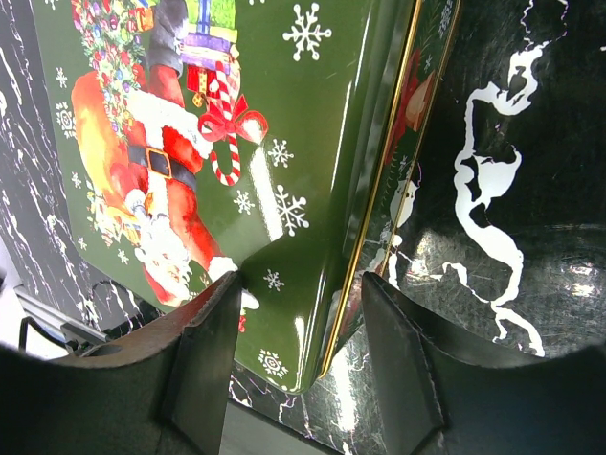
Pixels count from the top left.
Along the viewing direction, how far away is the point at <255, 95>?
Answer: About 11.2 centimeters
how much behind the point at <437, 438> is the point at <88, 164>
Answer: About 11.2 centimeters
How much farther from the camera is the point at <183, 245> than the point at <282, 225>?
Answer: About 3.6 centimeters
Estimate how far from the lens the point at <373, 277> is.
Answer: About 13.5 centimeters
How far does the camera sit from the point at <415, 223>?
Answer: About 16.7 centimeters
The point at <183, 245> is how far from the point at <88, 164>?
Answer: About 6.7 centimeters
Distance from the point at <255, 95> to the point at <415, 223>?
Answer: About 9.3 centimeters
